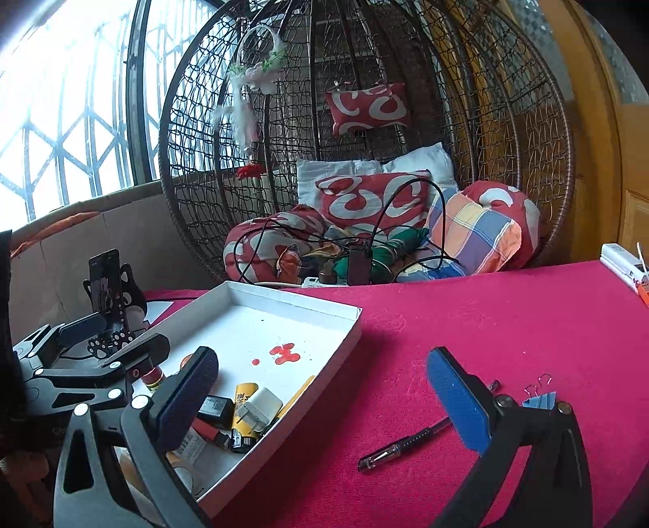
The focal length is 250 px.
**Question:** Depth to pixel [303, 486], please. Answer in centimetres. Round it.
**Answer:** ~14 cm

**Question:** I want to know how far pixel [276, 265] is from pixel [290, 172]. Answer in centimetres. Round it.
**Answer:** ~53 cm

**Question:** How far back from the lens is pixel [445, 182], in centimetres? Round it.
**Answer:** ~71 cm

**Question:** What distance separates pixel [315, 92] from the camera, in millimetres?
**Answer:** ~777 mm

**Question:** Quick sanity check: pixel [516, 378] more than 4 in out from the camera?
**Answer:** yes

